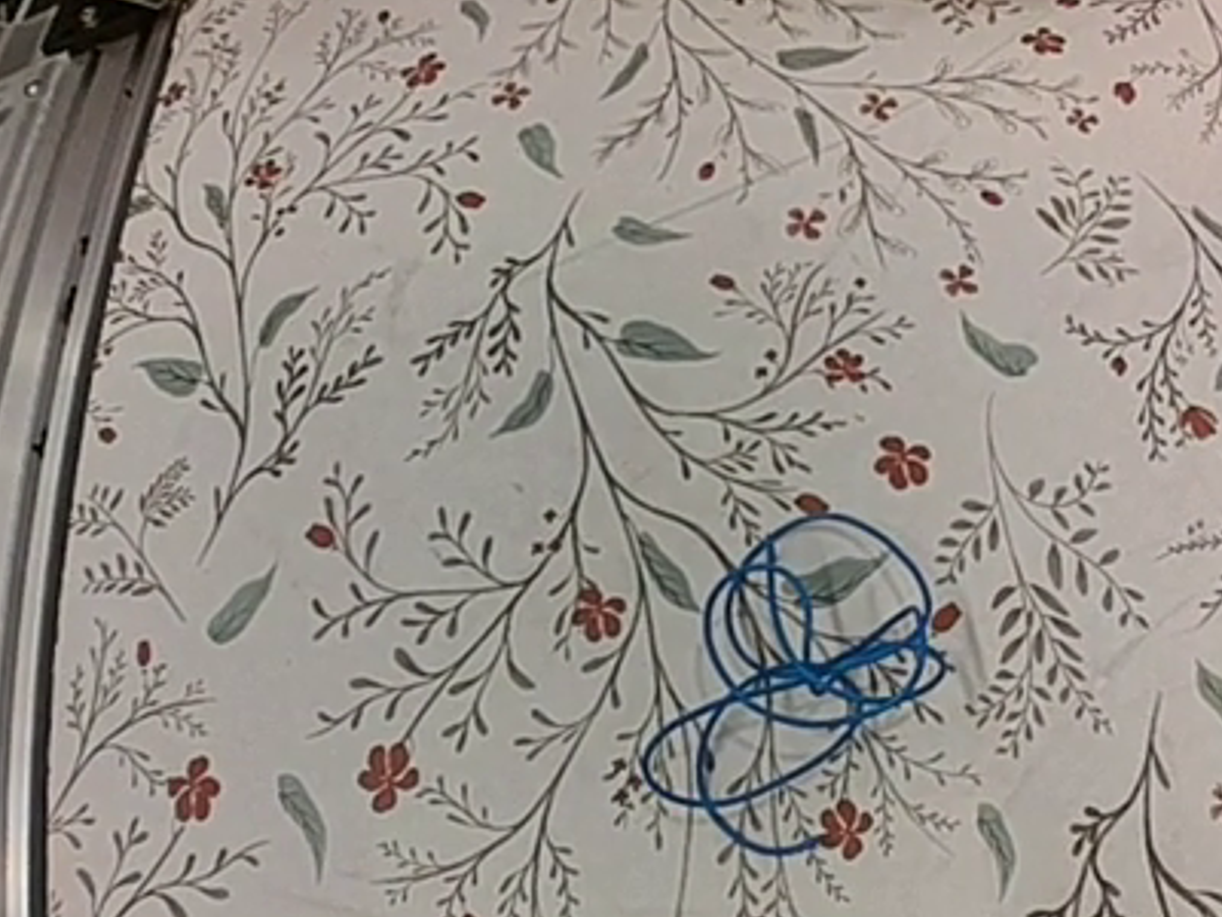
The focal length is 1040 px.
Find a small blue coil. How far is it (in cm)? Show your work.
Location: (771, 649)
Edges: (695, 809), (896, 544)
Apparent size = √((896 − 695)² + (809 − 544)²) = 333 px
True size ≈ 9.0 cm
Distance from the camera = focal length × true size / apparent size = 1040 × 9.0 / 333 = 28.1 cm
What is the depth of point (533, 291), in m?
0.335
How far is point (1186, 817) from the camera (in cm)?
24.3
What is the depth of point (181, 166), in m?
0.384
